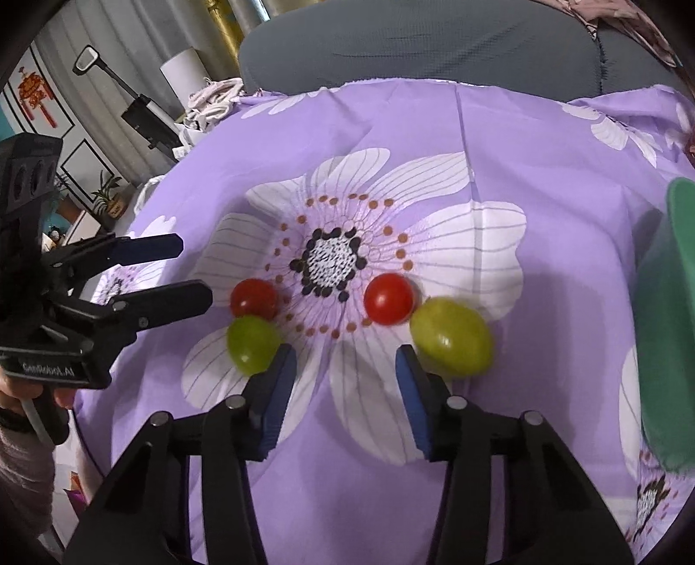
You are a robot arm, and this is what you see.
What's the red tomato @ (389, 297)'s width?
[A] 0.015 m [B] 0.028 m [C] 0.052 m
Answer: [B]
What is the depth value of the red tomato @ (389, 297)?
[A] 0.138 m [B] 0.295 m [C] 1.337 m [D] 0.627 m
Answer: [A]
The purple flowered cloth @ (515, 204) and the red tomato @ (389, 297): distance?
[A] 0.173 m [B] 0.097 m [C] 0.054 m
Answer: [B]
